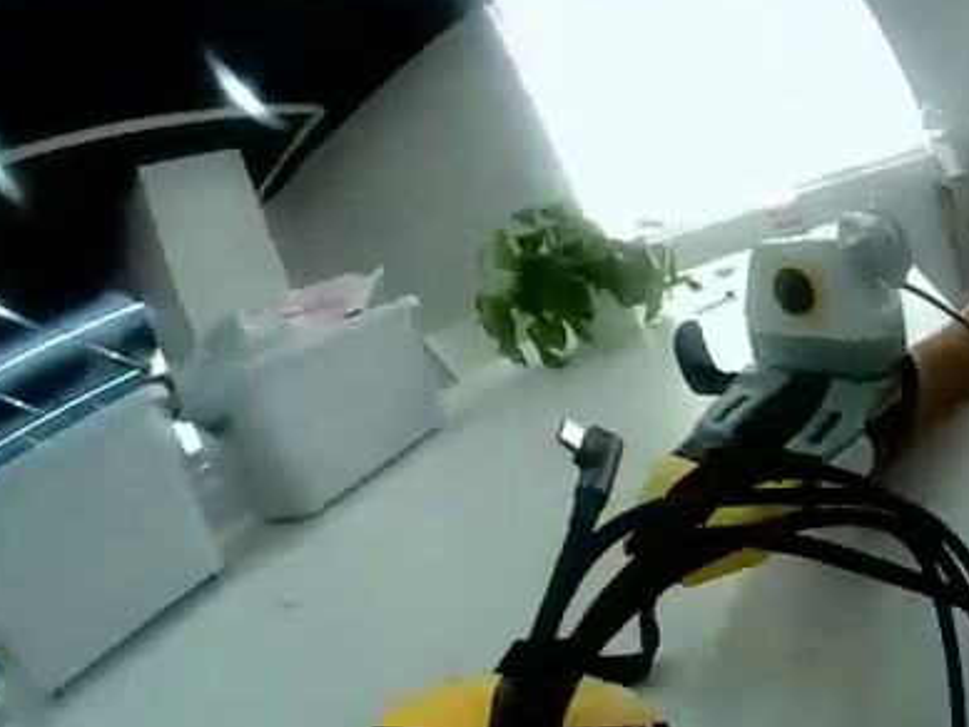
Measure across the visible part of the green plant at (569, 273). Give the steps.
Real span ≈ 34.4 cm
Edges: (480, 318), (631, 242)
Apparent span = √((631 − 480)² + (318 − 242)²) = 169 px
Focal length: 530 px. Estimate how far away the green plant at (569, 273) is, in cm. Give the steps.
Distance from the camera = focal length × real span / apparent span = 530 × 34.4 / 169 = 107.9 cm
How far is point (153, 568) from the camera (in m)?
0.546
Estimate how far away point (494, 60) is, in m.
2.419
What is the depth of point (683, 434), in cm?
45.8
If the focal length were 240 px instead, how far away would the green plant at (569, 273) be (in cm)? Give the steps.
Distance from the camera = focal length × real span / apparent span = 240 × 34.4 / 169 = 48.9 cm
